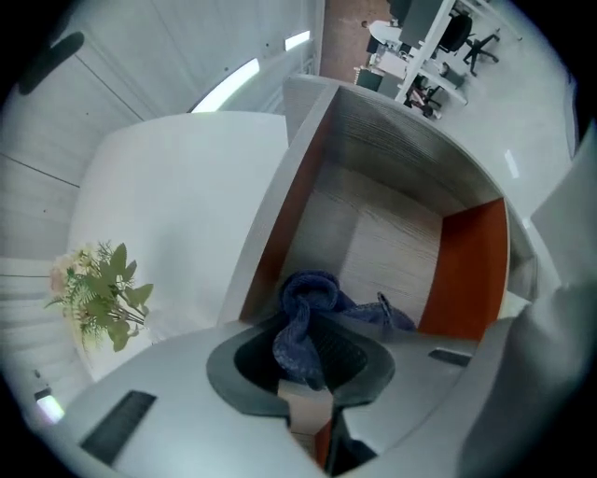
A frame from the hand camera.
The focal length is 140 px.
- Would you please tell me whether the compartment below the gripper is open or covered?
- The compartment is open.
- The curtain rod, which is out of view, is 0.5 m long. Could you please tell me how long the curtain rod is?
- 0.5 m long
- Estimate the distance between the camera and the dark blue terry cloth at pixel (305,316). A rough figure will do. Spell it out.
- Four inches.
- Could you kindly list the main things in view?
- There are gripper jaws, a blue cloth, a wooden compartment with orange-brown sides, a white surface, flowers with green leaves, desks and office chairs.
- closer to camera: pixel (395,137) or pixel (173,258)?
- Pixel (395,137).
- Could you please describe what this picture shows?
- A wide-angle view from a gripper shows its dark jaws at a dark blue cloth in an open wooden compartment, with a white surface, some flowers and an office area around it.
- Given 12 inches, is pixel (233,222) nearer the camera than that? Write 1 for yes and 0 for no.
- 1
- Is pixel (268,226) further back in the scene than pixel (256,207)? Write 1 for yes and 0 for no.
- 0
